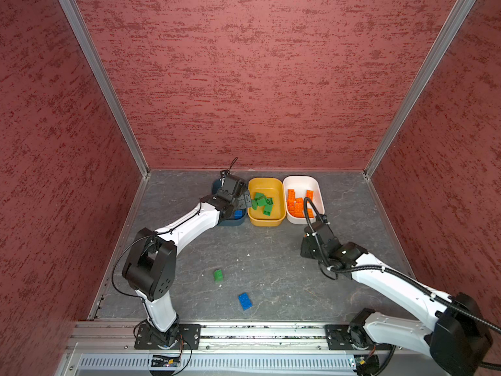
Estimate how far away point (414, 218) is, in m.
0.938
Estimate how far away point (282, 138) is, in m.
1.102
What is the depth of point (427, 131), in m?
0.872
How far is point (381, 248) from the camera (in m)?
0.966
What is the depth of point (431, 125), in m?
0.853
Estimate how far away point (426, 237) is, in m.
0.876
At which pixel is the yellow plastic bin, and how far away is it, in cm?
(272, 188), 113.9 cm
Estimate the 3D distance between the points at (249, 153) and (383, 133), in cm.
63.4
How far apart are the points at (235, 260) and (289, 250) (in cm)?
22.5
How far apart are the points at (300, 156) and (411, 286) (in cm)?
81.3
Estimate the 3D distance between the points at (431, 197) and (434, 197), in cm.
0.9
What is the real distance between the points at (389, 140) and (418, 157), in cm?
21.5
